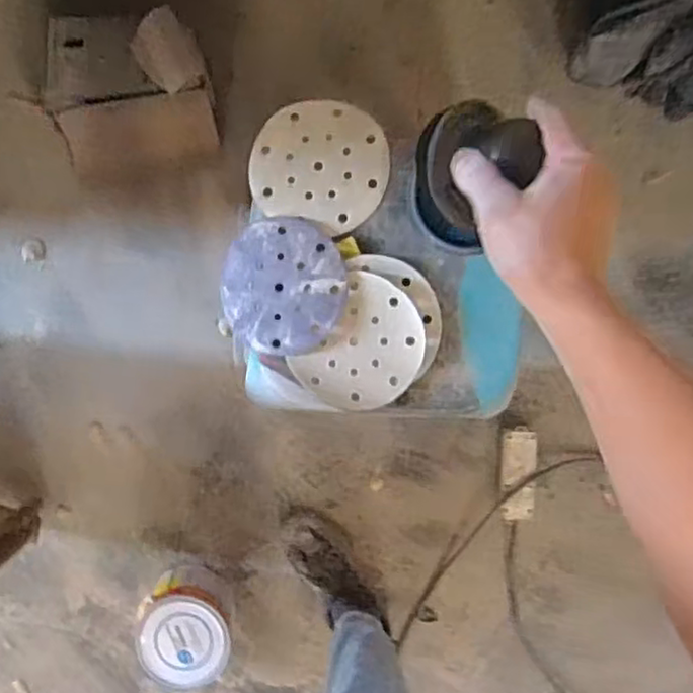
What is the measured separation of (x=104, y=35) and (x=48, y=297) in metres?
0.441

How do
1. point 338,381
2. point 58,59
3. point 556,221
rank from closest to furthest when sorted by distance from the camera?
point 556,221, point 338,381, point 58,59

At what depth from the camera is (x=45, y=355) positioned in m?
1.186

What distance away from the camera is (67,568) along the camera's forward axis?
47.37 inches

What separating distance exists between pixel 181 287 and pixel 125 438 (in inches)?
11.55

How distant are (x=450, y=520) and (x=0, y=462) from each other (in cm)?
81.4

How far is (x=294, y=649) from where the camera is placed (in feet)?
4.041

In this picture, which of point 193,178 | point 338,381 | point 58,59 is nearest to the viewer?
point 338,381

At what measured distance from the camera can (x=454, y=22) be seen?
121.4cm

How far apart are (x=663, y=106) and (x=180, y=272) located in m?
0.815

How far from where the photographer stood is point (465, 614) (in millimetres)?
1245

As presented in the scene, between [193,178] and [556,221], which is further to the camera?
[193,178]

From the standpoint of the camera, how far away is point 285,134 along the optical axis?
0.742 metres

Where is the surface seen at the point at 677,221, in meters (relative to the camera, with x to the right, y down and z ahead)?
(0.509, -0.194, 1.203)

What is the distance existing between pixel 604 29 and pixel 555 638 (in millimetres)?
1024

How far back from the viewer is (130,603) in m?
1.214

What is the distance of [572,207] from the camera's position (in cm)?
45.7

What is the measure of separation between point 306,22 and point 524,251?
2.960 ft

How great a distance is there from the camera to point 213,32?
1.177 m

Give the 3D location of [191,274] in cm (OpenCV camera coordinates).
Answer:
(-28.5, -12.6, 121.2)

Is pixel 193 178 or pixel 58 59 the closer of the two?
pixel 58 59

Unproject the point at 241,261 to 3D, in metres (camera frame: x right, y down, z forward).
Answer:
(-0.119, -0.089, 0.740)
